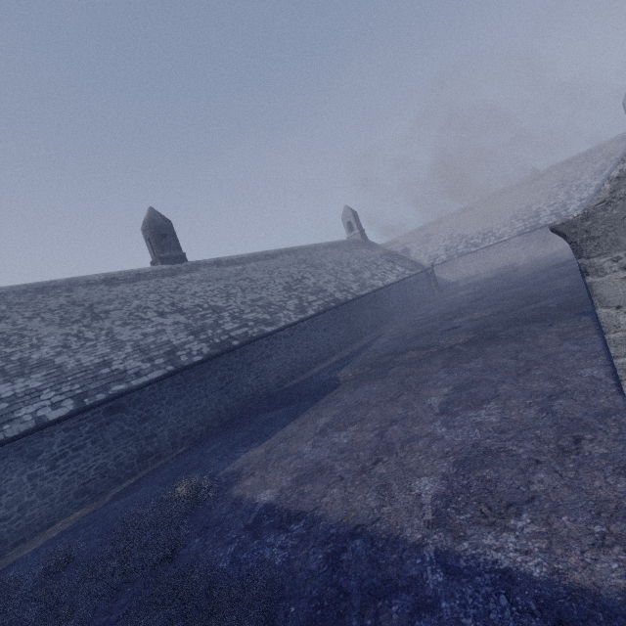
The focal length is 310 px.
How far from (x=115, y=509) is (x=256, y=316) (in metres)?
10.3

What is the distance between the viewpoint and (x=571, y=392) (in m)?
6.22

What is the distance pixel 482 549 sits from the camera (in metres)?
3.71

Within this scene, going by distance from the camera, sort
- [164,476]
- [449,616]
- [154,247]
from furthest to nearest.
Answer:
[154,247]
[164,476]
[449,616]

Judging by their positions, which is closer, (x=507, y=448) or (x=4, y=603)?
(x=507, y=448)

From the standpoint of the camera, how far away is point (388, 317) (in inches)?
999

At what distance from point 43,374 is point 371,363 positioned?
12.5 metres

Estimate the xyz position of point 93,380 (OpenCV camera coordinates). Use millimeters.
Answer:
(-7794, 2378, 11109)

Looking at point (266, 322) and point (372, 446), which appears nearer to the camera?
point (372, 446)

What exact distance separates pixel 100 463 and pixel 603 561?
1235 cm

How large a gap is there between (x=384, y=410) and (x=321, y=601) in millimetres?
5262

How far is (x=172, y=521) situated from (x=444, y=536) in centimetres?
551

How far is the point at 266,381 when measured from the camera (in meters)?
15.5

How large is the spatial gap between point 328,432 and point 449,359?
5.20 m

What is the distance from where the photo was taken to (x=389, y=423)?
7789mm

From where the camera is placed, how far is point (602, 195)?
467cm

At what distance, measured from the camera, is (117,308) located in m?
15.1

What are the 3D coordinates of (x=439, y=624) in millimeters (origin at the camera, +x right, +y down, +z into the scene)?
(1257, 3091, 3105)

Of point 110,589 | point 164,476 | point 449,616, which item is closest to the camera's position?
point 449,616

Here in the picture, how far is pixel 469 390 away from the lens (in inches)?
313

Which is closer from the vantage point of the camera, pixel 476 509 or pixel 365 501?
pixel 476 509

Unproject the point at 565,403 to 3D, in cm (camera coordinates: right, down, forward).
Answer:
(480, 172, 594)

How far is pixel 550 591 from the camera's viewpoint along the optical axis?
304 cm
